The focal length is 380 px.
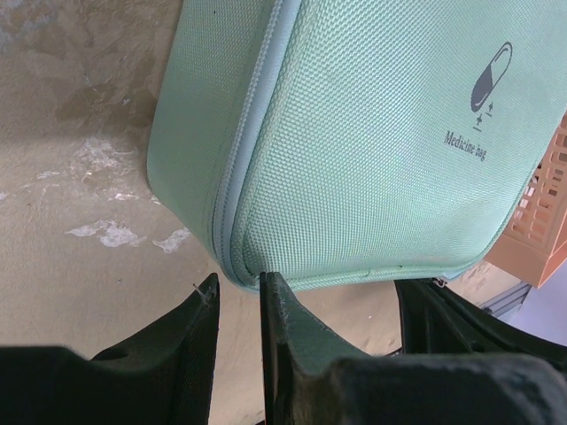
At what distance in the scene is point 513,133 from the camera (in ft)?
0.77

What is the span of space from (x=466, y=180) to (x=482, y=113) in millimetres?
38

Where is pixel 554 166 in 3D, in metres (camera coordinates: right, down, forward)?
(0.279, -0.048, 0.402)

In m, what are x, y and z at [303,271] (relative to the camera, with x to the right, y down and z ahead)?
(0.009, 0.026, 0.171)

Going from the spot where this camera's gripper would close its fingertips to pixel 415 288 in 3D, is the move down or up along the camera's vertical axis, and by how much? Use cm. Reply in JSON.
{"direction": "down", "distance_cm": 3.2}

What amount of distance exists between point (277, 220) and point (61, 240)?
12.0 cm

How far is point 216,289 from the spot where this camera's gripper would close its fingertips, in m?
0.02

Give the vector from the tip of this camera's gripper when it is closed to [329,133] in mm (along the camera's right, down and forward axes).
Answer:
(32, -57, 0)

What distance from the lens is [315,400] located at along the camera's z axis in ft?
0.15

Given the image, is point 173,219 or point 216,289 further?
point 173,219

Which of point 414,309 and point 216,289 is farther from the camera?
point 414,309

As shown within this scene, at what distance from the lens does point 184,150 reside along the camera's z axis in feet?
0.54

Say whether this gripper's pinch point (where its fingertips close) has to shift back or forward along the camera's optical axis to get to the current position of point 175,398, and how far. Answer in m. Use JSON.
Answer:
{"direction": "back", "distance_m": 0.083}

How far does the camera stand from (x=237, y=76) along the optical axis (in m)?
0.14

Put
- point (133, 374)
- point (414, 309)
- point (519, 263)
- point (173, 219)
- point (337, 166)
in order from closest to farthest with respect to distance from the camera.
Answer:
point (133, 374) < point (337, 166) < point (173, 219) < point (414, 309) < point (519, 263)

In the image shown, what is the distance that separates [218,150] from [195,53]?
5.1 cm

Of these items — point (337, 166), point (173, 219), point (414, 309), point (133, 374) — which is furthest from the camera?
point (414, 309)

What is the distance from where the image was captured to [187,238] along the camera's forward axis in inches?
9.47

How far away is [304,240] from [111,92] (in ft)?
0.37

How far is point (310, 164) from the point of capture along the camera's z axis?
0.15m

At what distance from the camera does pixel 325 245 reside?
6.77 inches

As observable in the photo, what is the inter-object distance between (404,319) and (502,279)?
20.54 inches

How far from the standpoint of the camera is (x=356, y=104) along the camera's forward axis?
0.491 ft

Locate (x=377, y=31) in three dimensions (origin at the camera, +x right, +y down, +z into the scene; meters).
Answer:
(0.035, -0.067, 0.141)

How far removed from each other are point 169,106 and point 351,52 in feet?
0.29

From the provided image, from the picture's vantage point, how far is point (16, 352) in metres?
0.03
